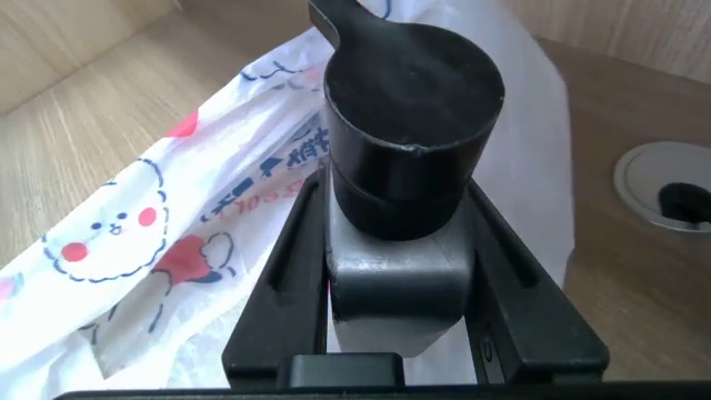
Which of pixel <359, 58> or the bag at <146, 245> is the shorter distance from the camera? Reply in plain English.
Of pixel <359, 58> and the bag at <146, 245>, nearest the camera position is pixel <359, 58>.
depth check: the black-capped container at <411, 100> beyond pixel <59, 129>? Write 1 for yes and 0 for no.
0
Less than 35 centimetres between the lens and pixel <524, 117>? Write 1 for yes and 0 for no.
1
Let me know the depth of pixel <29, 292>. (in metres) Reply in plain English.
The depth of pixel <29, 292> is 0.183 metres.
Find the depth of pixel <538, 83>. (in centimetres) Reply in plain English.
Pixel <538, 83> sits 16.1 centimetres from the camera.
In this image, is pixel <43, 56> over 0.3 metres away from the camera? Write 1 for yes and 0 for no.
1
